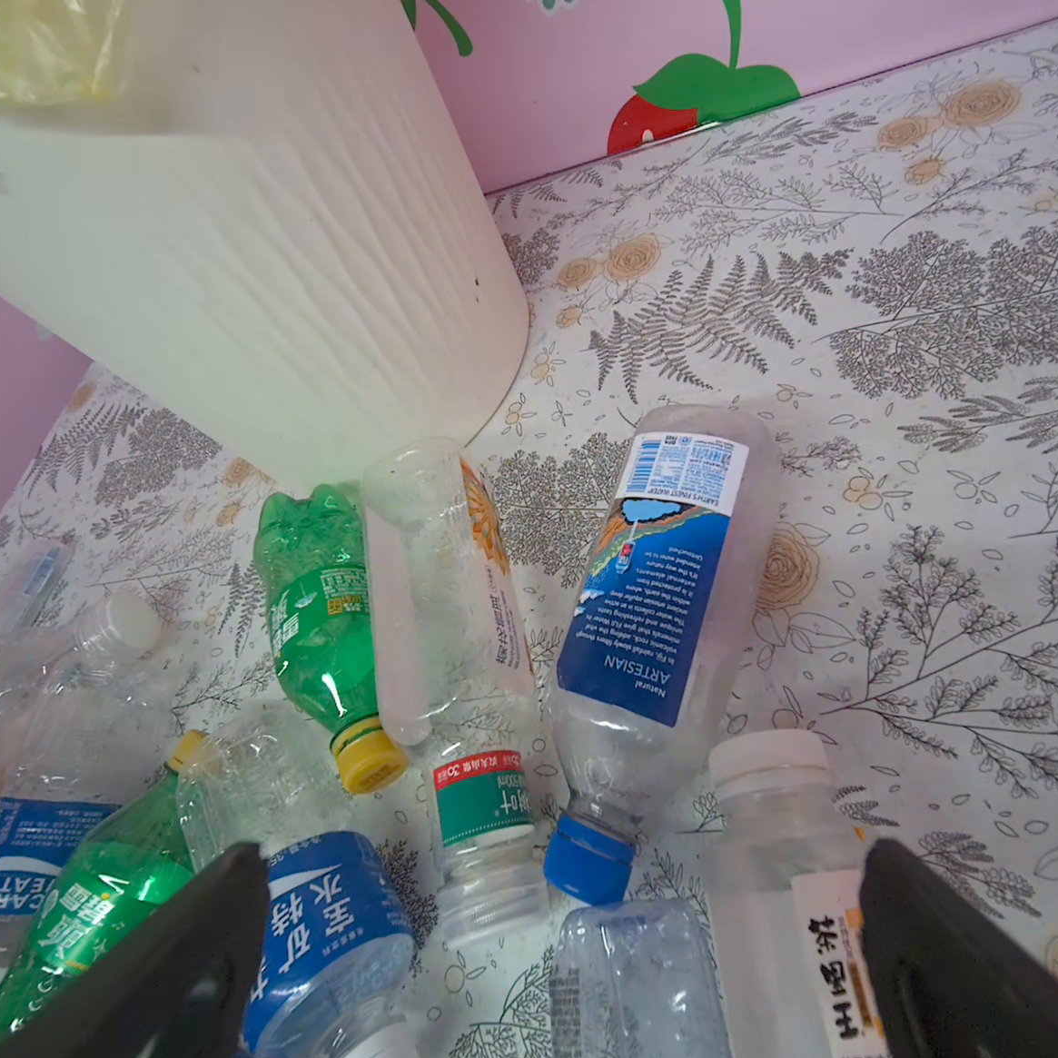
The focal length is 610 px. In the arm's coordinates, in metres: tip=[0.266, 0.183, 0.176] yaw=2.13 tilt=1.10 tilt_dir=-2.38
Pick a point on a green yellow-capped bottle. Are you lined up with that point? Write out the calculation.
Green yellow-capped bottle: at (311, 531)
Spot straight below the gripper: (709, 924)
Gap right in the image ~ -0.183 m
Gap up in the image ~ 0.173 m
Image right, in the arm's axes = (cos(yaw), sin(yaw)) = (cos(2.13), sin(2.13)) = (-0.531, 0.848)
Image up, in the arm's axes = (-sin(yaw), cos(yaw)) = (-0.848, -0.531)
Move = gap right * image right + gap up * image up = -0.183 * (-0.531, 0.848) + 0.173 * (-0.848, -0.531) = (-0.050, -0.247) m
New position = tip + move = (0.266, 0.183) + (-0.050, -0.247) = (0.216, -0.064) m
Distance to move = sqrt((-0.050)**2 + (-0.247)**2) = 0.252 m
Lined up (within 0.02 m)? 0.252 >= 0.02, so no
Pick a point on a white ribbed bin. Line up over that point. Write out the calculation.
White ribbed bin: at (257, 247)
Spot straight below the gripper: (709, 924)
Gap right in the image ~ -0.133 m
Gap up in the image ~ 0.227 m
Image right, in the arm's axes = (cos(yaw), sin(yaw)) = (cos(2.13), sin(2.13)) = (-0.531, 0.848)
Image up, in the arm's axes = (-sin(yaw), cos(yaw)) = (-0.848, -0.531)
Move = gap right * image right + gap up * image up = -0.133 * (-0.531, 0.848) + 0.227 * (-0.848, -0.531) = (-0.122, -0.233) m
New position = tip + move = (0.266, 0.183) + (-0.122, -0.233) = (0.144, -0.050) m
Distance to move = sqrt((-0.122)**2 + (-0.233)**2) = 0.263 m
Already lined up (within 0.02 m)? 0.263 >= 0.02, so no
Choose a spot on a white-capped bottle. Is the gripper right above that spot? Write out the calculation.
White-capped bottle: at (457, 690)
Spot straight below the gripper: (709, 924)
Gap right in the image ~ -0.086 m
Gap up in the image ~ 0.077 m
Image right, in the arm's axes = (cos(yaw), sin(yaw)) = (cos(2.13), sin(2.13)) = (-0.531, 0.848)
Image up, in the arm's axes = (-sin(yaw), cos(yaw)) = (-0.848, -0.531)
Move = gap right * image right + gap up * image up = -0.086 * (-0.531, 0.848) + 0.077 * (-0.848, -0.531) = (-0.020, -0.114) m
New position = tip + move = (0.266, 0.183) + (-0.020, -0.114) = (0.246, 0.069) m
Distance to move = sqrt((-0.020)**2 + (-0.114)**2) = 0.116 m
Lined up (within 0.02 m)? 0.116 >= 0.02, so no
